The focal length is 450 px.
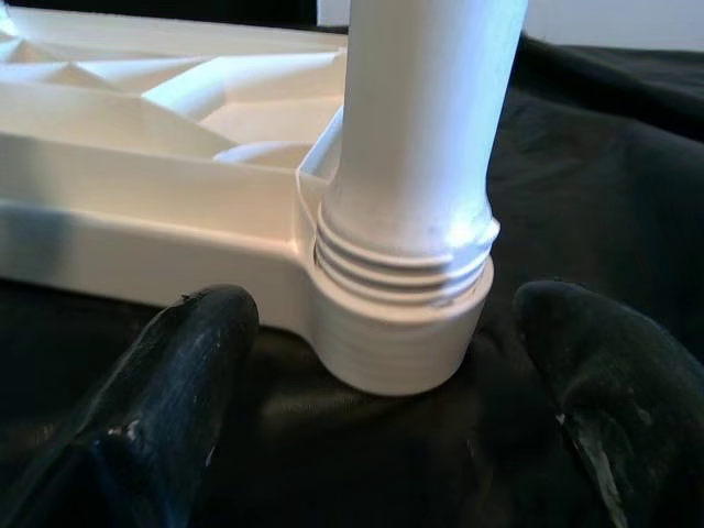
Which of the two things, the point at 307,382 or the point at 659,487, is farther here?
the point at 307,382

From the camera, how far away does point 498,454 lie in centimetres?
10.5

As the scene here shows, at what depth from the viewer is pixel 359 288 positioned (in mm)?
101

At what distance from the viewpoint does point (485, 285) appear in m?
0.110

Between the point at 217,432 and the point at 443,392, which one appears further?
the point at 443,392

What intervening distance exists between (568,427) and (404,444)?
4.2 cm

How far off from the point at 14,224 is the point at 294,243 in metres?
0.090

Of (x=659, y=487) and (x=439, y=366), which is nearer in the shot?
(x=659, y=487)

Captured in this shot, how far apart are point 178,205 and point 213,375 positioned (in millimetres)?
68

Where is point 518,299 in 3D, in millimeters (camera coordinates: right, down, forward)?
(36, 9, 96)

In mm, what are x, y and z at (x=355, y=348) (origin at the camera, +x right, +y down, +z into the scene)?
(1, 22, 110)

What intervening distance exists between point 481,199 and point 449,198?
1.1 centimetres

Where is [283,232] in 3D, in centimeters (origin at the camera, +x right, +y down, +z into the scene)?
(-1.9, -0.7, 11.9)

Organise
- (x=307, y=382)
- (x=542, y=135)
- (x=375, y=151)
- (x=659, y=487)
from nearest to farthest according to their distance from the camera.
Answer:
(x=659, y=487) → (x=375, y=151) → (x=307, y=382) → (x=542, y=135)

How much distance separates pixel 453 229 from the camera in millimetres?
96

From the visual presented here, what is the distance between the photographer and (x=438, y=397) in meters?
0.118

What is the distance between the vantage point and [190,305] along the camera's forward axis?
8.1cm

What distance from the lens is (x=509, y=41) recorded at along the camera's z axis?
3.08 inches

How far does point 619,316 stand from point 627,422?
0.062 ft

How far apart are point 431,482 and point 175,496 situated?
60 mm

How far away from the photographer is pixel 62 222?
5.17 inches

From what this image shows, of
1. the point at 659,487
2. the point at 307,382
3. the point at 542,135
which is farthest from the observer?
the point at 542,135

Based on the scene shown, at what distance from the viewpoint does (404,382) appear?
0.115 m
